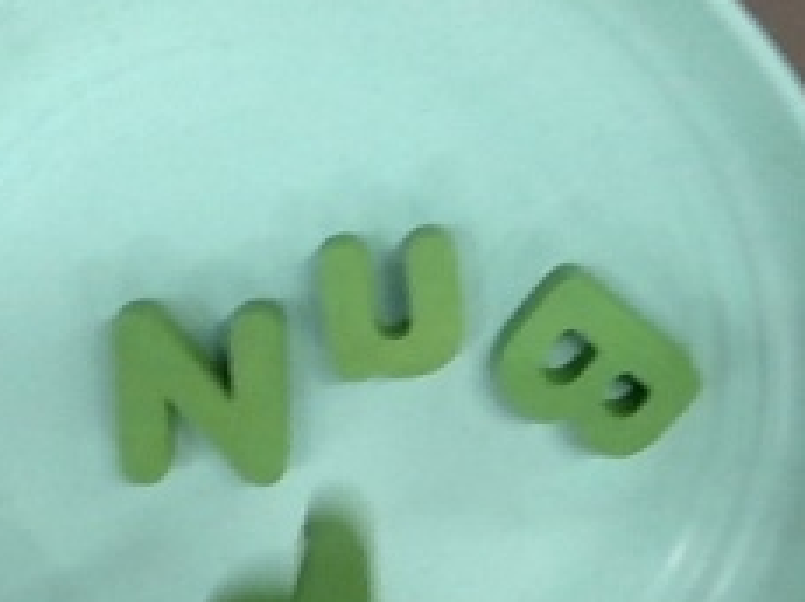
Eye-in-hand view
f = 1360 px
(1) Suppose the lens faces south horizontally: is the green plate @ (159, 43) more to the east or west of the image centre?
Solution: east
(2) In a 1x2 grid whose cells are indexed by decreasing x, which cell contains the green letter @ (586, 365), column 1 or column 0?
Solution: column 0
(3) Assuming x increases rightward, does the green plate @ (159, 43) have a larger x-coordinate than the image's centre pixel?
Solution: no
